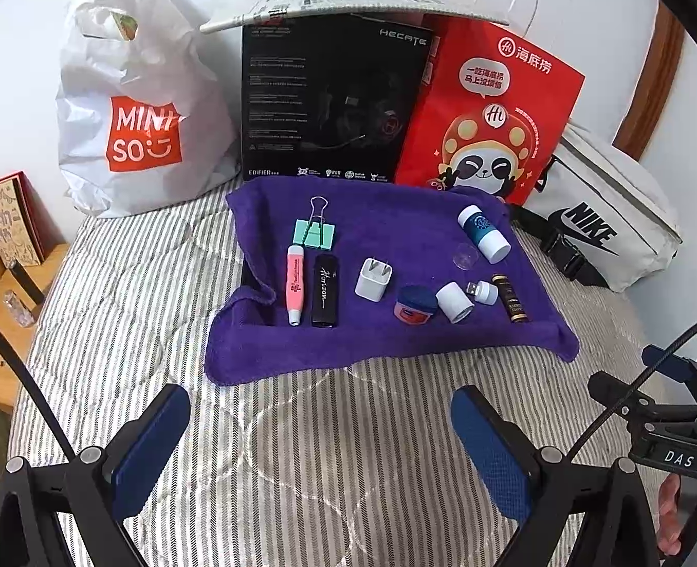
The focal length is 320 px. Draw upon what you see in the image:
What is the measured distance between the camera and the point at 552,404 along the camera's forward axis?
0.892 ft

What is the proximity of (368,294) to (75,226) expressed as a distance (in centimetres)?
62.9

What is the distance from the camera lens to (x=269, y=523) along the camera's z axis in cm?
17.2

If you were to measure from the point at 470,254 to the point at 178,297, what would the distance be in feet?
1.109

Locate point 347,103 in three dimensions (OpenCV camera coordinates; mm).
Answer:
(2, -213, 332)

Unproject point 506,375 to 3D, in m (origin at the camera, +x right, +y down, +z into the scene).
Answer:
(0.162, 0.091, 0.284)

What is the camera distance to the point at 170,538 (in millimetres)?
145

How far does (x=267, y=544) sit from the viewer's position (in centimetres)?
16.1

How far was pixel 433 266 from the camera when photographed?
35.3 cm

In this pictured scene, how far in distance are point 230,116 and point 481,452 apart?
39.8 cm

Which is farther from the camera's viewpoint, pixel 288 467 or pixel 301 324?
pixel 301 324

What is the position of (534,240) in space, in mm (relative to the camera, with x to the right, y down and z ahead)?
(306, -73, 451)

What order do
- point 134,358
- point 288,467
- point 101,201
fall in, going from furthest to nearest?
point 101,201
point 134,358
point 288,467

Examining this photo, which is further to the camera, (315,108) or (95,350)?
(315,108)

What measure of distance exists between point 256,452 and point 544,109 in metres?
0.518

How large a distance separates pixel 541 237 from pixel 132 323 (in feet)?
1.864

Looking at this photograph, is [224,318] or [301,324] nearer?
[224,318]

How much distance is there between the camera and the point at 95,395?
0.196 m

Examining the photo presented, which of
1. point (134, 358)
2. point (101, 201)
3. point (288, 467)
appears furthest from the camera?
point (101, 201)

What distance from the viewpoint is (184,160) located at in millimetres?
292

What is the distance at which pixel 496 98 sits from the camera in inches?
12.69

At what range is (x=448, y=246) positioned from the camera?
1.246ft
